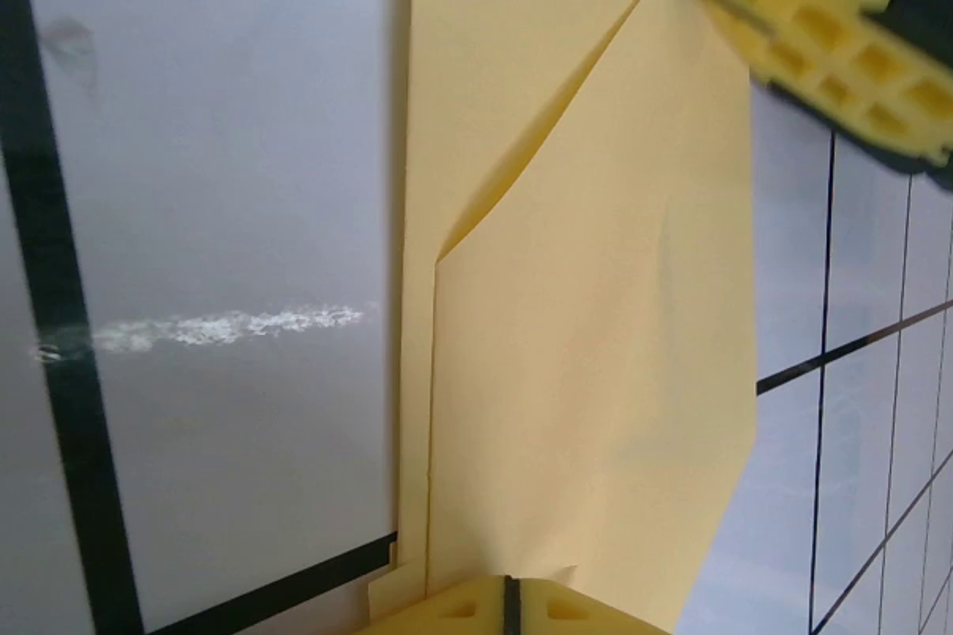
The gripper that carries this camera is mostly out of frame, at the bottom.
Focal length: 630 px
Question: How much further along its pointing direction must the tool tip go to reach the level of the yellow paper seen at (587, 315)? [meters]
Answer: 0.032 meters forward.

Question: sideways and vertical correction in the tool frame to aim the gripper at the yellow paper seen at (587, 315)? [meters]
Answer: You'd move 0.013 meters to the right and 0.035 meters up.

